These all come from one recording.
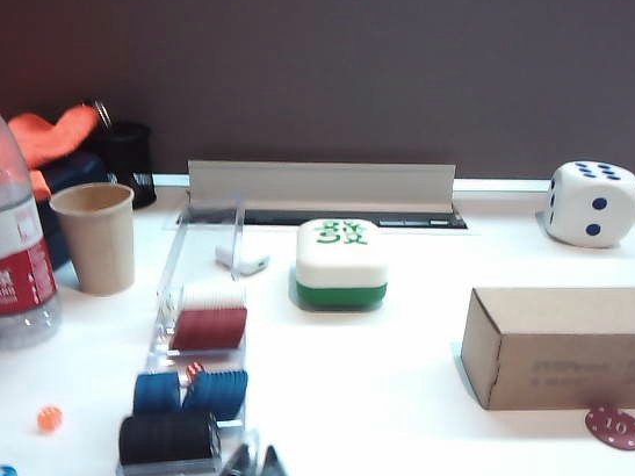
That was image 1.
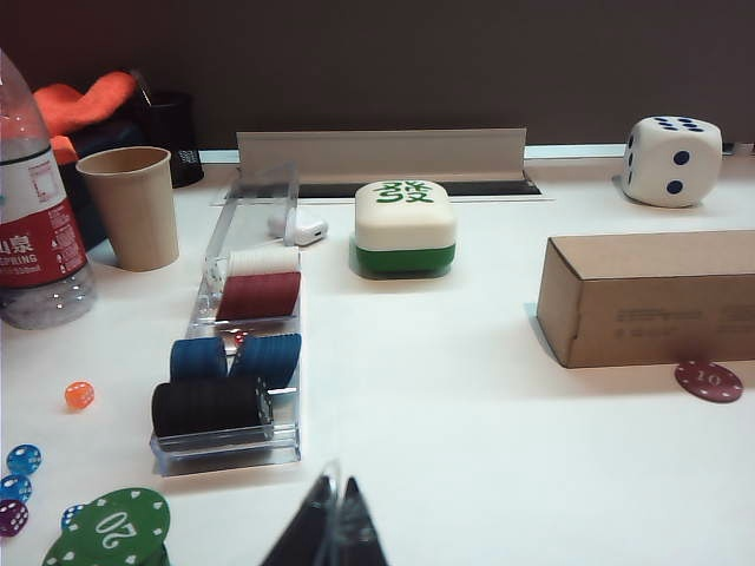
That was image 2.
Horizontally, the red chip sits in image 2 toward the right.
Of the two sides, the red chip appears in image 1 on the right.
